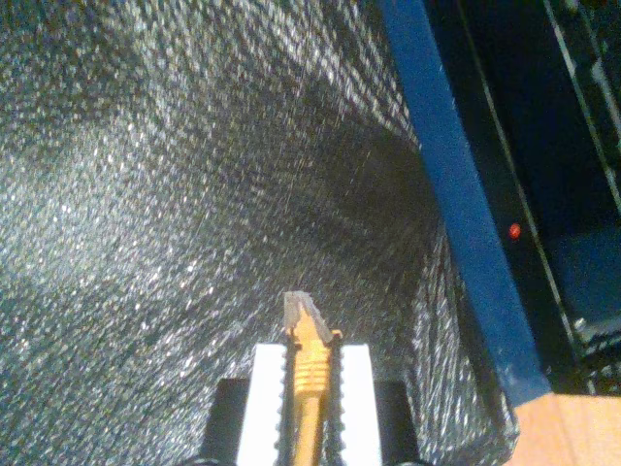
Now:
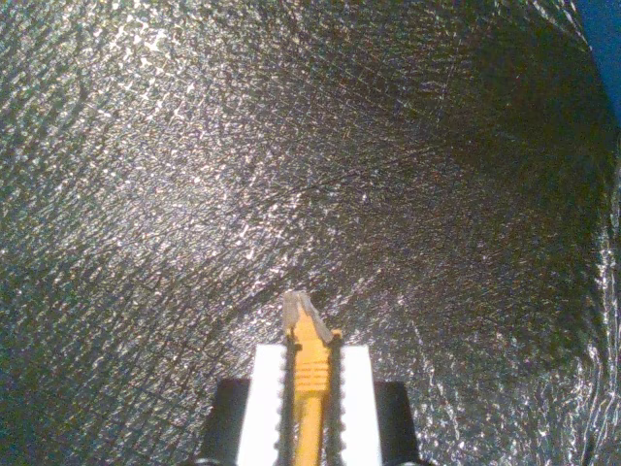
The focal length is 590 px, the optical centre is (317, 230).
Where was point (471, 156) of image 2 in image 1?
[314, 236]
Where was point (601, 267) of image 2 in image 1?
[417, 330]
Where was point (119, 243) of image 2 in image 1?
out of view
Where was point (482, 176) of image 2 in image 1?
[323, 252]
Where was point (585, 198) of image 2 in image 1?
[408, 271]
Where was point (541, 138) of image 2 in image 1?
[374, 221]
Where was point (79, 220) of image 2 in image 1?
out of view
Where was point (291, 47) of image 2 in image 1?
[160, 140]
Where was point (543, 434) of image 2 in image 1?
out of view
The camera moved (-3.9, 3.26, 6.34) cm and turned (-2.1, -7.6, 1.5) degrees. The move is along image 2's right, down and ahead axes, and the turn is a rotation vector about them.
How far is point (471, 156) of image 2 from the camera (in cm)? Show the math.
Match in image 1: (314, 236)
Lens distortion: small
Without the rotation = (314, 236) rotated by (2.1, 7.6, -1.5) degrees = (393, 213)
Shift in x = 393 − 471 = -78 px
Pixels from centre = 393 − 317 = 76 px
Depth = (focal length × move right − pixels from centre × move ahead) / shift = (590 × (-3.9) − 76 × 6.34) / (-78) = (-2301 − 481.84) / (-78) = -2782.84 / (-78) = 35.7 cm
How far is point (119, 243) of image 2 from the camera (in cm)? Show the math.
Match in image 1: out of view, so can't triangulate
Depth ≈ 29.9 cm
